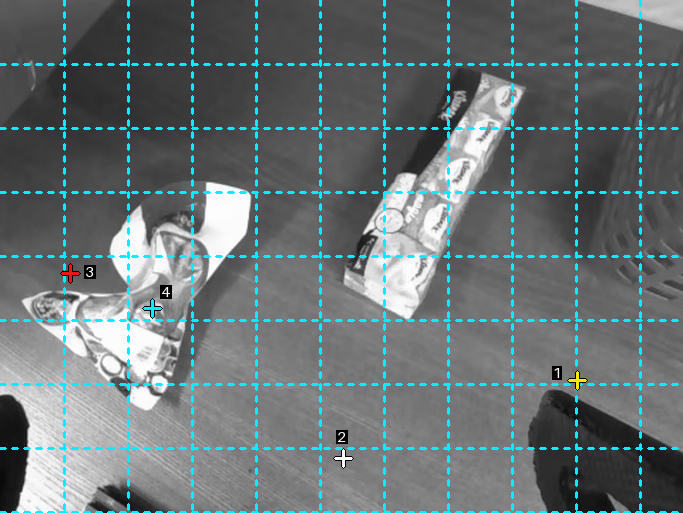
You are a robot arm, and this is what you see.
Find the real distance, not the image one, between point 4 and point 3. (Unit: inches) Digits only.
4.9
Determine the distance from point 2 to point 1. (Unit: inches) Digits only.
8.7
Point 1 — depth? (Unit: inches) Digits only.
17.1
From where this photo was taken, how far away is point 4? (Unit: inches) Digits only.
15.9
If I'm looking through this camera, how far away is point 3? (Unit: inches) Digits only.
17.9
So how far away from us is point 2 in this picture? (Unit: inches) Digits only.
15.8
